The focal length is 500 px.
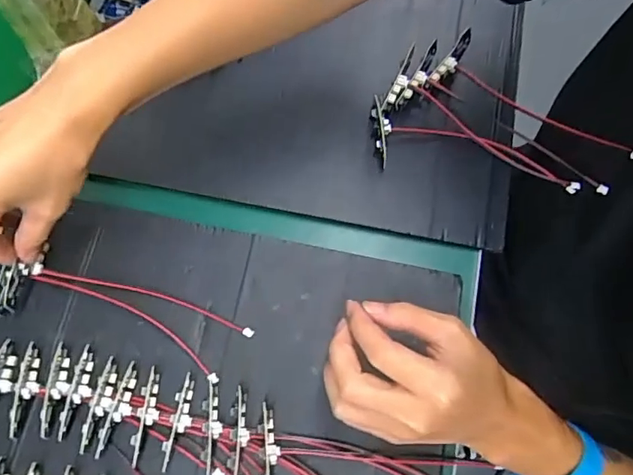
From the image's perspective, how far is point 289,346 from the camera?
373 millimetres

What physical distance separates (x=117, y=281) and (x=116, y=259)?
0.018 meters

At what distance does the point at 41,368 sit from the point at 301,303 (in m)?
0.195

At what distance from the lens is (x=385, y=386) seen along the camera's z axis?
29.3 centimetres

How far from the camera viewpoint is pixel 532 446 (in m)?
0.329

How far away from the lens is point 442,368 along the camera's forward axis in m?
0.289

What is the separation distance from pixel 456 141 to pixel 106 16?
34.1cm

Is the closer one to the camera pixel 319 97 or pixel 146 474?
pixel 146 474

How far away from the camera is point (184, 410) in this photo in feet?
1.159

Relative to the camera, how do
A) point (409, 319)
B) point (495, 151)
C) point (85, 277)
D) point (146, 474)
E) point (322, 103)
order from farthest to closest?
point (322, 103), point (495, 151), point (85, 277), point (146, 474), point (409, 319)

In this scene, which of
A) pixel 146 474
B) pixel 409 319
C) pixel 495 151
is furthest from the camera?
pixel 495 151

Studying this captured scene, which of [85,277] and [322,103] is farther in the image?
[322,103]

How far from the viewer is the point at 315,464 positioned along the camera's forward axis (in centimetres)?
34.9

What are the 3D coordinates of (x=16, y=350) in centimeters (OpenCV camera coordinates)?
(-22.0, 8.3, 36.8)

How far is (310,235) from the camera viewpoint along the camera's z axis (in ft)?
1.313

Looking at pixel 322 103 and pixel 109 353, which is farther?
pixel 322 103

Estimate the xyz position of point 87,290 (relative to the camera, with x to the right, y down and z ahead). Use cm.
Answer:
(-17.3, 4.0, 37.7)

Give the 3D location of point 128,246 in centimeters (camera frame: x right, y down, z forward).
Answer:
(-14.9, 0.7, 39.7)

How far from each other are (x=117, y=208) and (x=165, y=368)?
134 mm

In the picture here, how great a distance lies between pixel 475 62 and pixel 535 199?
0.134 metres

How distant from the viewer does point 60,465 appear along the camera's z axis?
0.349 meters

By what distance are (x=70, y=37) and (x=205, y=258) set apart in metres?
0.203

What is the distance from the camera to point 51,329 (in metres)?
0.372
